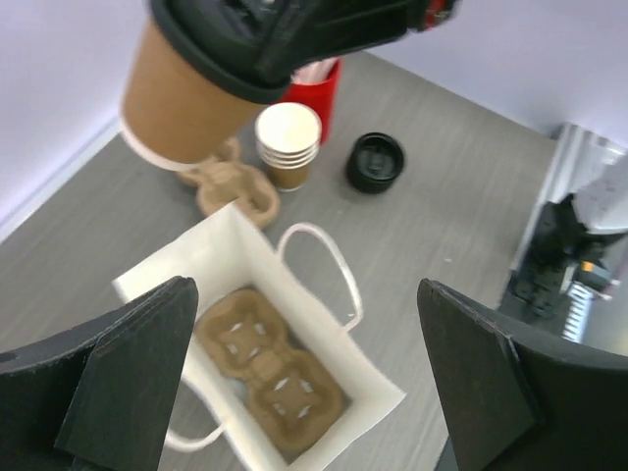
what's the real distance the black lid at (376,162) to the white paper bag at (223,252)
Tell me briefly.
That's roughly 33.0 centimeters.
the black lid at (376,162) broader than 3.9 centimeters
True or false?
True.
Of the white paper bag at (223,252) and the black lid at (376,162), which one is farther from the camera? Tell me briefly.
Looks like the black lid.
